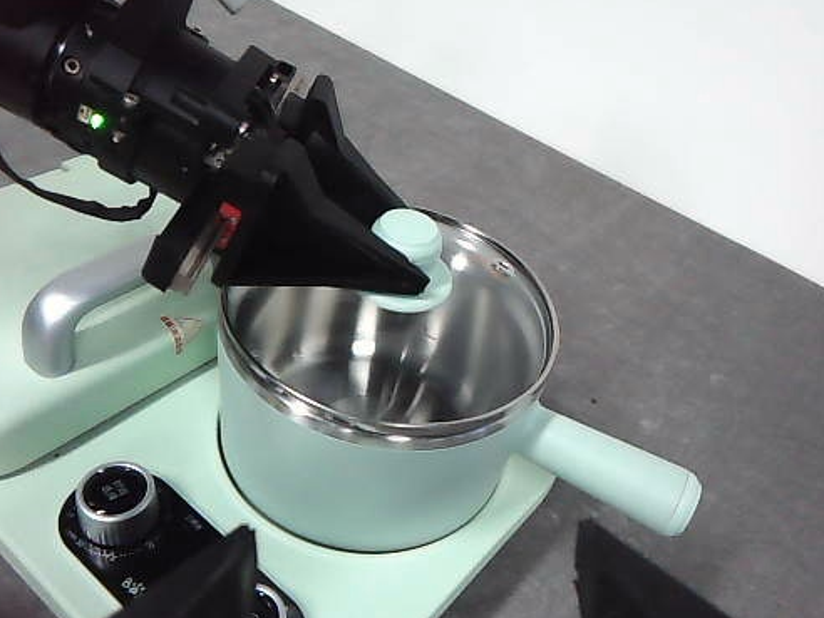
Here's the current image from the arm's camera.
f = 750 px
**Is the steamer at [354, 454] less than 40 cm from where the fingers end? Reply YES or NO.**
YES

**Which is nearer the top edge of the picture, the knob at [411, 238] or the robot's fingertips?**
The knob at [411, 238] is closer to the top edge than the robot's fingertips.

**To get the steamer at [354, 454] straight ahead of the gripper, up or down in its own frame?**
For pointing at the steamer at [354, 454], the required vertical shift in the gripper frame is down.

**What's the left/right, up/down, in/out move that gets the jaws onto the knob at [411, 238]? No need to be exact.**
Move 0 cm left, 1 cm up and 22 cm forward.

